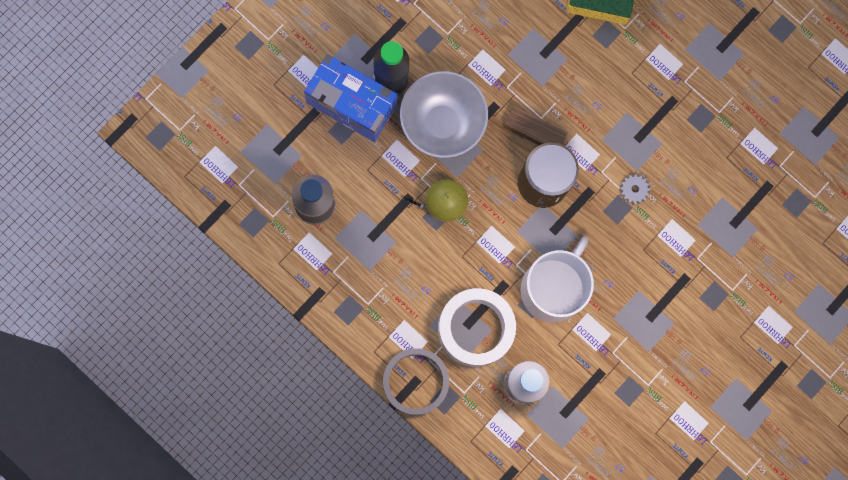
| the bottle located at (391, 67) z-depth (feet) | 6.3 |
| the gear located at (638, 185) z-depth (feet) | 6.6 |
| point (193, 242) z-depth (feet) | 9.5 |
